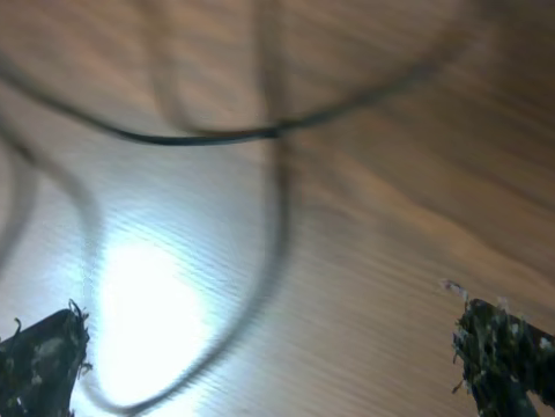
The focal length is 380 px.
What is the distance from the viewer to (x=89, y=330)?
0.210m

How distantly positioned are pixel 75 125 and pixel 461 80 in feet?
0.650

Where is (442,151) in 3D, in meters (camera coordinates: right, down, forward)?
(0.082, -0.029, 0.191)

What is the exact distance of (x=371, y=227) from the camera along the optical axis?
19.7 centimetres

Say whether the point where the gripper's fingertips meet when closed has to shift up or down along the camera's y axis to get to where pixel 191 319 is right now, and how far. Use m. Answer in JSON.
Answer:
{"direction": "down", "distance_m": 0.027}

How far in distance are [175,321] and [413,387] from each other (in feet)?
0.449

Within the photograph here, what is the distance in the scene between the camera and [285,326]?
206 mm

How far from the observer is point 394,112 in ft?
0.619

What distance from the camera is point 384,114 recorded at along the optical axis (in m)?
0.189

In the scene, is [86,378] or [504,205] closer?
[504,205]

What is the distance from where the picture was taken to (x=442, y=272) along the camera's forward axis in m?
0.200

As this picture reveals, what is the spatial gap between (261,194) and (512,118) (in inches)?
5.09

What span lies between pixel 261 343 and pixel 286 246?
0.187 ft

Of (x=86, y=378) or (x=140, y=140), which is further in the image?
(x=86, y=378)

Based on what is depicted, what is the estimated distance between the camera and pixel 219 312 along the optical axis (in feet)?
0.677

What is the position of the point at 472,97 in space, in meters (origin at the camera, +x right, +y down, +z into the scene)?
(0.095, -0.054, 0.187)

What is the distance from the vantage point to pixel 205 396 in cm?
21.4

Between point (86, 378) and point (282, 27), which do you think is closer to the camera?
point (282, 27)

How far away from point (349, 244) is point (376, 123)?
63 millimetres

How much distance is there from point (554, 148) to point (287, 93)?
0.441 feet

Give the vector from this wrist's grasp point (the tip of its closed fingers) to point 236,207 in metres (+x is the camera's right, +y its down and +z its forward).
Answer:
(-0.018, -0.035, 0.103)

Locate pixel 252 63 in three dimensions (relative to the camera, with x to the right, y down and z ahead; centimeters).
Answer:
(-1.3, -7.3, 18.7)

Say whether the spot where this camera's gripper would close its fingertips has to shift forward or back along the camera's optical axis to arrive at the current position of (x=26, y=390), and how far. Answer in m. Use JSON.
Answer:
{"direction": "back", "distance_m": 0.020}

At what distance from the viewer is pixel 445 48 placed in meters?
0.184

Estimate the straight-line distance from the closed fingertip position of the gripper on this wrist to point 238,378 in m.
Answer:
0.133
